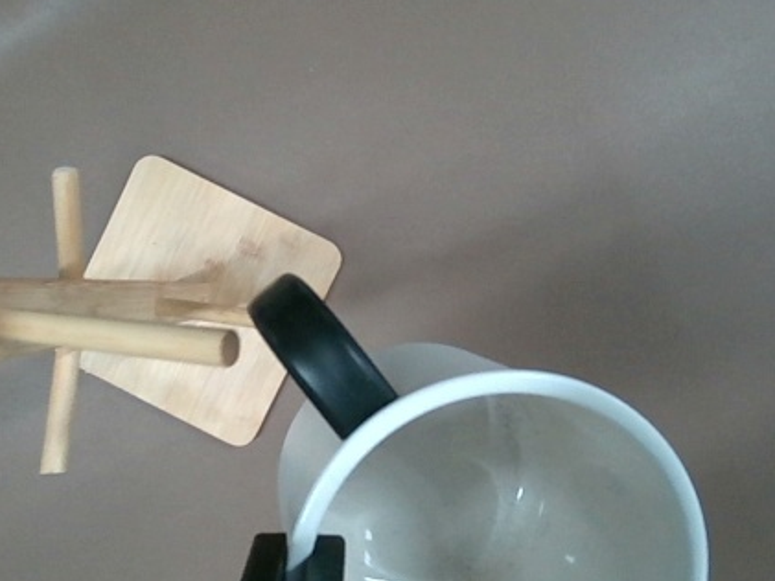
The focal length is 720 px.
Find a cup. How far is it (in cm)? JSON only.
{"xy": [508, 504], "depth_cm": 22.4}
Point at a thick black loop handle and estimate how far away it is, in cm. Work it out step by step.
Pixel: (324, 359)
Edges: (292, 374), (347, 331)
Size in pixels = √((347 - 292)² + (374 - 331)²) = 70 px
Actual size ≈ 1.5 cm
Distance from the camera = focal length × actual size / size in pixels = 720 × 1.5 / 70 = 15.4 cm
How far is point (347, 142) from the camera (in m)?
0.502
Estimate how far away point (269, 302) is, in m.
0.162
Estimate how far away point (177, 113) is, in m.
0.505
